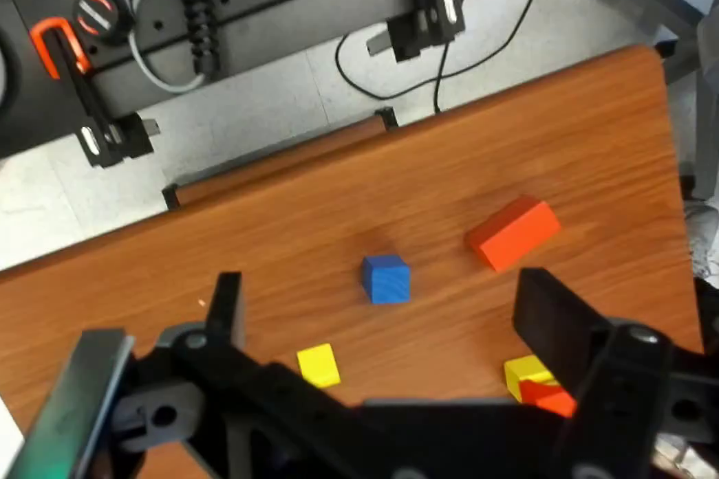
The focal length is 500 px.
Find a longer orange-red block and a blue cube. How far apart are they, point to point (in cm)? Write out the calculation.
Longer orange-red block: at (517, 235), depth ≈ 40.1 cm
Blue cube: at (387, 282), depth ≈ 40.0 cm
Difference in the image plane ≈ 10.9 cm
Depth difference = 40.1 - 40.0 = 0.1 cm
Straight-line distance = sqrt(difference in the image plane^2 + depth difference^2) = sqrt(10.9^2 + 0.1^2) = 10.9 cm
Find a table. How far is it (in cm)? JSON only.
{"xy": [296, 244], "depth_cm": 41.7}
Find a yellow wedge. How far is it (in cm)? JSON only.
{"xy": [319, 365], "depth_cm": 43.6}
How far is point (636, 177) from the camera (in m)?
0.421
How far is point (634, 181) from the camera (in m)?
0.422
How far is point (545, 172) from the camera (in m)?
0.414
